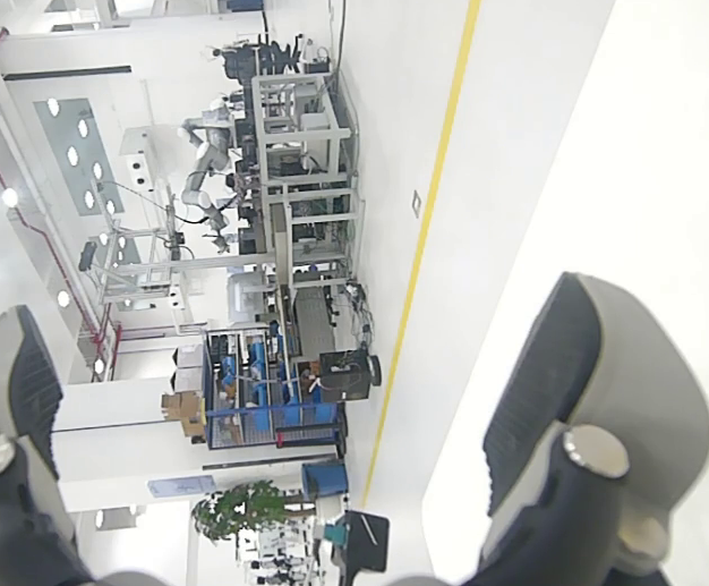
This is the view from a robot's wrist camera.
- hey which is further back, the surface at (x=66, y=164) or the surface at (x=445, y=349)
Tell me briefly.
- Looks like the surface at (x=66, y=164).
- hey which is further back, the surface at (x=664, y=44) or the surface at (x=300, y=271)
Tell me briefly.
- Looks like the surface at (x=300, y=271).
- hey which is further back, the surface at (x=469, y=10) or the surface at (x=330, y=447)
Tell me briefly.
- Looks like the surface at (x=330, y=447).
- So how far away from us is the surface at (x=97, y=50) in this picture in m? A rough figure will do. Tell me briefly.
- It's 5.6 metres away.
- How far apart, point to point, are the surface at (x=330, y=447) and the surface at (x=300, y=271) in m? A rough figure will do. Tell me briefly.
- My estimate is 2.4 metres.
